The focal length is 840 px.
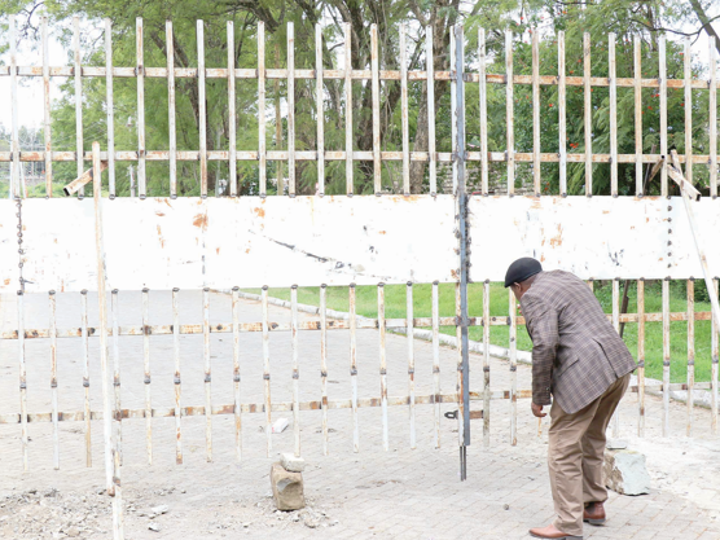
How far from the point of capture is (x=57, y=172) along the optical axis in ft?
143

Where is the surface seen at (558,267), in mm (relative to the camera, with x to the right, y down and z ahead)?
(1342, -17, 5645)

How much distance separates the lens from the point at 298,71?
519cm

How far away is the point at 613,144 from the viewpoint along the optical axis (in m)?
5.71

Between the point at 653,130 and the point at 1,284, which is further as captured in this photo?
the point at 653,130

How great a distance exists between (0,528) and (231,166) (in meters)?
2.49

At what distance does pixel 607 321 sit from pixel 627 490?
136 cm

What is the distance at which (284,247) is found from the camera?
5.25 m

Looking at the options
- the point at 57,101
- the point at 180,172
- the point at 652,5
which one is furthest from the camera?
the point at 57,101

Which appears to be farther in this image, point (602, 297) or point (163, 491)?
point (602, 297)

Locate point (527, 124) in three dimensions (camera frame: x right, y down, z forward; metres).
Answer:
(3.29, -2.84, 16.39)

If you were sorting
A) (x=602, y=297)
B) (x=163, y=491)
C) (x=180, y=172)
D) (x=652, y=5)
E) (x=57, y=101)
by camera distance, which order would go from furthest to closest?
(x=57, y=101)
(x=180, y=172)
(x=602, y=297)
(x=652, y=5)
(x=163, y=491)

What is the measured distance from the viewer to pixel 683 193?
5.62m

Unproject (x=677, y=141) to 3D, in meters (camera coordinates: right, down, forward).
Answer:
(4.11, -1.66, 10.81)

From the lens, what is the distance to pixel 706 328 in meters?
12.2

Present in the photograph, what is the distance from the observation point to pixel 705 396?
816cm

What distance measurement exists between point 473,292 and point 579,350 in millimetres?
13571

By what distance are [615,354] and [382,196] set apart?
177 centimetres

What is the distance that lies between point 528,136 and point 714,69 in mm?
11213

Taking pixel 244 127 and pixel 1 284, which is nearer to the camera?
pixel 1 284

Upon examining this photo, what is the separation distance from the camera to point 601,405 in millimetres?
4672

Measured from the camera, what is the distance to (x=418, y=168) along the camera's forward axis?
14.6m

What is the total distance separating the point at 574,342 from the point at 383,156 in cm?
182
